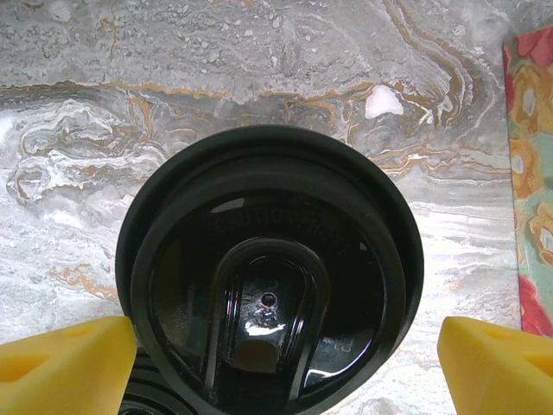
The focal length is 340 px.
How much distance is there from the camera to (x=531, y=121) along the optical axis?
0.565 feet

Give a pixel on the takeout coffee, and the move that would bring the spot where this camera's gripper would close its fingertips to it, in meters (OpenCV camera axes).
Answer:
(270, 277), offset (-0.004, -0.016, 0.001)

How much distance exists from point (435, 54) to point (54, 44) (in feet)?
0.678

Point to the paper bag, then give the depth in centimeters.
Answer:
(531, 173), 18.3 centimeters

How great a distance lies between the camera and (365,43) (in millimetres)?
182

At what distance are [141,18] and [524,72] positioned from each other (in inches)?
7.89

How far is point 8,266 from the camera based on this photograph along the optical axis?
215 millimetres

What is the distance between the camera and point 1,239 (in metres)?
0.210

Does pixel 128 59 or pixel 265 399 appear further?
pixel 128 59

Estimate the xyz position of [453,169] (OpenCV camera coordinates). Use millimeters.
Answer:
(102, -23, 200)

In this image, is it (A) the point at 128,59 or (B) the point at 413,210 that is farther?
(B) the point at 413,210

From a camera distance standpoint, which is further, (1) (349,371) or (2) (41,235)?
(2) (41,235)

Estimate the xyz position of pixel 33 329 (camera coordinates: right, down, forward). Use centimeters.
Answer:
(-16.8, 8.3, 22.8)

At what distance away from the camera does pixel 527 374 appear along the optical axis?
0.061m

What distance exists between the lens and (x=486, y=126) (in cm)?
19.4

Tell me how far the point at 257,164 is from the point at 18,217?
0.196 meters

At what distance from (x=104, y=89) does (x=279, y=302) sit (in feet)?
0.536

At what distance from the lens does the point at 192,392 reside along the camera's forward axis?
0.316ft

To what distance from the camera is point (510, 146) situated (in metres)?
0.196
